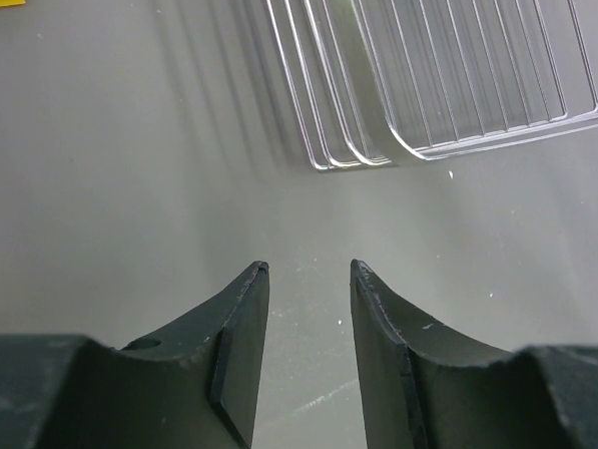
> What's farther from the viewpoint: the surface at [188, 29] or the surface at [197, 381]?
the surface at [188, 29]
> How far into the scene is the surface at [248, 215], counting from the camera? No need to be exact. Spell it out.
ten inches
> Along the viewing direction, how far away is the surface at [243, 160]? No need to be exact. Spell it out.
ten inches
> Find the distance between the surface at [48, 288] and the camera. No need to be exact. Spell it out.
eight inches
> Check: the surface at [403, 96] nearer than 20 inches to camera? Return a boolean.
true
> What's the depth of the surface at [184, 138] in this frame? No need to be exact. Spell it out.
nine inches
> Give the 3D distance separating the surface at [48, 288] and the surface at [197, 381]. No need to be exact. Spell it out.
seven inches
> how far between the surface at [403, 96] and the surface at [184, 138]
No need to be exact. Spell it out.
seven inches
